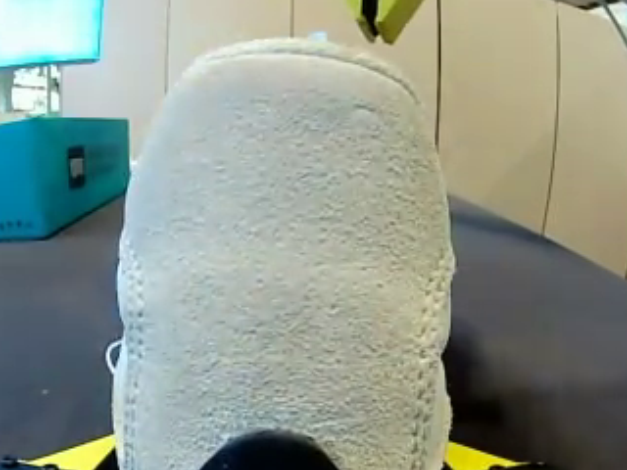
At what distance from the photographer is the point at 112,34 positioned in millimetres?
2233

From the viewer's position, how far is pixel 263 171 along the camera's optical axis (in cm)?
7.5

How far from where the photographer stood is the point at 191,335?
7.1 centimetres

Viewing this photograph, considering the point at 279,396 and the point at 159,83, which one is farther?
the point at 159,83

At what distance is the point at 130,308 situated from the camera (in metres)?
0.07

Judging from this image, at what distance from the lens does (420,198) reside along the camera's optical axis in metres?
0.08

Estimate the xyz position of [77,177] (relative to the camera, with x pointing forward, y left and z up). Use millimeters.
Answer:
(488, 312, 86)

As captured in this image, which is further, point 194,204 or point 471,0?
point 471,0

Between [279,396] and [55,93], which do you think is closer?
[279,396]

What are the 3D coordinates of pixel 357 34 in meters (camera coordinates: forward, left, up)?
(2.137, -0.264, 1.135)

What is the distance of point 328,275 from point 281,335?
1.4 cm

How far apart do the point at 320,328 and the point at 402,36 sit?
2.35 meters

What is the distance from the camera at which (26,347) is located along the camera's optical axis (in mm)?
187

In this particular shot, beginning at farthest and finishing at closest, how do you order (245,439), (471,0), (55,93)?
(55,93), (471,0), (245,439)

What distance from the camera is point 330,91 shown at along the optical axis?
0.255 ft

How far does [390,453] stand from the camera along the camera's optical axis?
0.07m

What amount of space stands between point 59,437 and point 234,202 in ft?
0.43

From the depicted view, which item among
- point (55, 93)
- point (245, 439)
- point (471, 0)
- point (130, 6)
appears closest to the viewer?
point (245, 439)

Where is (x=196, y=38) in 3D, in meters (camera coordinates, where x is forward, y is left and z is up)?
(2.233, 0.668, 1.207)

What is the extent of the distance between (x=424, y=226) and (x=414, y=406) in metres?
0.04

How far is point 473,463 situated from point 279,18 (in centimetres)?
248.1

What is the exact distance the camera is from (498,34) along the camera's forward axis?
2.04 meters
